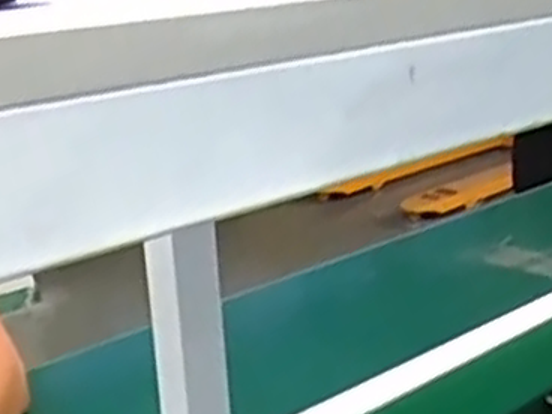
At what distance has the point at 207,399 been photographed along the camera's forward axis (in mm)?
799

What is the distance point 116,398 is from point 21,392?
8.4 cm

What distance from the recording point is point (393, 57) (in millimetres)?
319

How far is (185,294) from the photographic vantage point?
77.5 cm

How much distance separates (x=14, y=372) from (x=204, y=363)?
0.233 m

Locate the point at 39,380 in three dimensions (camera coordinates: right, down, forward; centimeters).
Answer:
(-22.0, 16.2, 99.4)

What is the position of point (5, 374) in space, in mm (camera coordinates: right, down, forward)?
(-237, 147, 935)

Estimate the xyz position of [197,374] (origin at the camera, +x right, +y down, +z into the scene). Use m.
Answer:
(-0.059, 0.126, 0.792)

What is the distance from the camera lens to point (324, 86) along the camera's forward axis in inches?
12.07

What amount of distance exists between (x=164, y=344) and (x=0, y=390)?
20.3 cm

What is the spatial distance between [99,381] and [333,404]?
0.233m

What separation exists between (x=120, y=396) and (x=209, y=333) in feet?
0.627

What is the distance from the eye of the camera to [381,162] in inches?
12.73

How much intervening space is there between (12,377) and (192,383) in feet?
0.742

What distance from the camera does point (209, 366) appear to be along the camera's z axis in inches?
31.33

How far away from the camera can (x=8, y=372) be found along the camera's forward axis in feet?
3.076

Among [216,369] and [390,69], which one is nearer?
[390,69]

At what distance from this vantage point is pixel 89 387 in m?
0.968

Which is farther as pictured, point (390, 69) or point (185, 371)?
point (185, 371)

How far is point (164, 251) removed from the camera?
76.8cm
